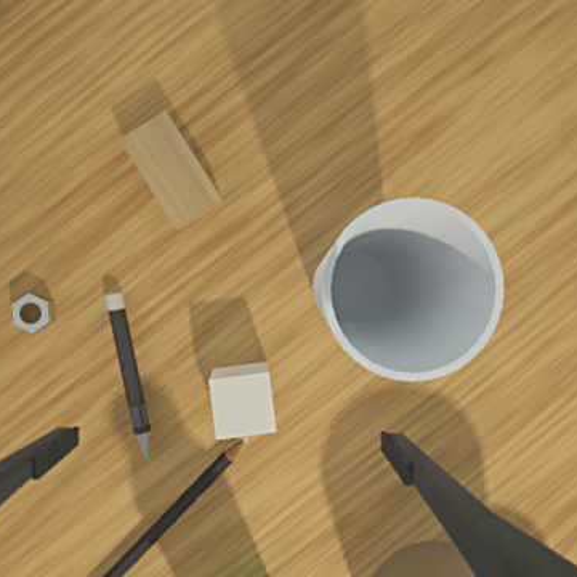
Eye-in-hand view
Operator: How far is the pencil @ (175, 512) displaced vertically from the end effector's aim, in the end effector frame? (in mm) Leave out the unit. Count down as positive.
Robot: 82
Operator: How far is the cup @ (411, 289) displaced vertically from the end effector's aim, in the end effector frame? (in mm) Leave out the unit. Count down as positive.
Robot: -44
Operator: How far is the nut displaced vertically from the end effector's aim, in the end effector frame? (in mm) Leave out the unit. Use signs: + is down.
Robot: -28
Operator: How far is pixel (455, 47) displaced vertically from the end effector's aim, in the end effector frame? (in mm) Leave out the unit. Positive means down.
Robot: -186
